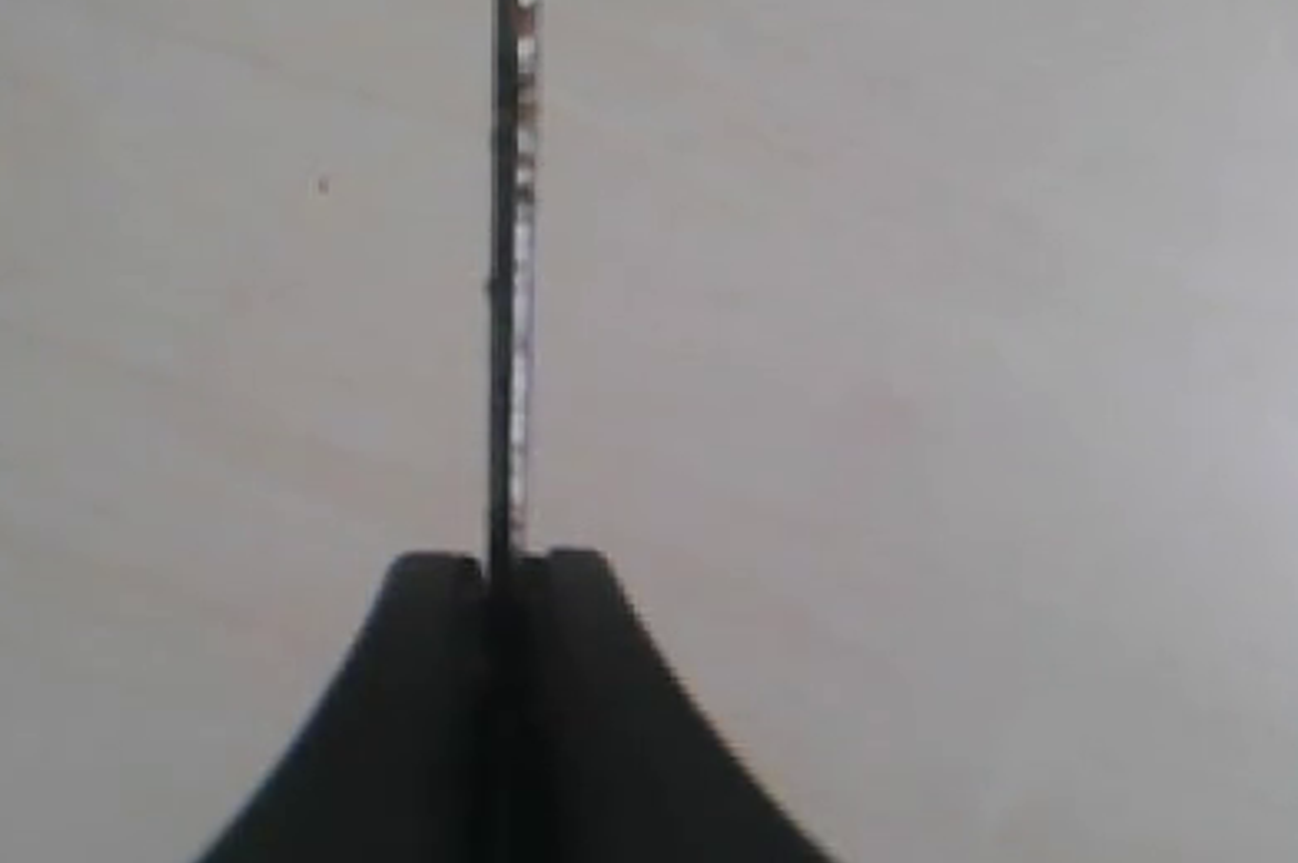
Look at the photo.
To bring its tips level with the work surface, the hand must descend 124 millimeters.
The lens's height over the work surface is 225 millimeters.
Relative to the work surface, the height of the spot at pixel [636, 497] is 0 millimeters.
